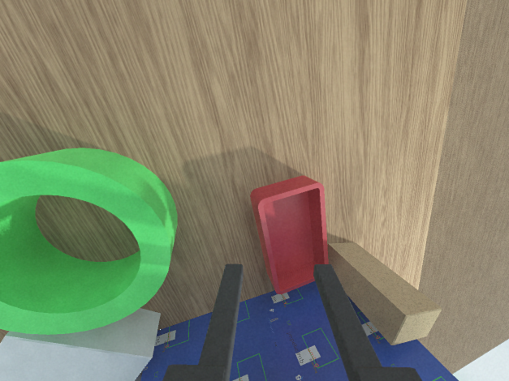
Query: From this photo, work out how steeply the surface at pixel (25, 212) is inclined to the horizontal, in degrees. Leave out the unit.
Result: 90
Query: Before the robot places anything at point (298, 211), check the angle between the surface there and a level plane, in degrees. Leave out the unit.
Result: 0
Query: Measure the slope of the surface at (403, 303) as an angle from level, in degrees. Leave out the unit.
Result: 90
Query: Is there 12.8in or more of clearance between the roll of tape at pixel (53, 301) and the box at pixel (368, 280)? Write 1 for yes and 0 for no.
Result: 0
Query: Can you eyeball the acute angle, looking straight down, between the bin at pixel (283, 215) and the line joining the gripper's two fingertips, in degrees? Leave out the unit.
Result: 80
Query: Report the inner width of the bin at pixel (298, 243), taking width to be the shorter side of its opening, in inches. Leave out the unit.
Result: 2.0
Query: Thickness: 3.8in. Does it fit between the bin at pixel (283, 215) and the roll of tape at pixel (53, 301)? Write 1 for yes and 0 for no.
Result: 0
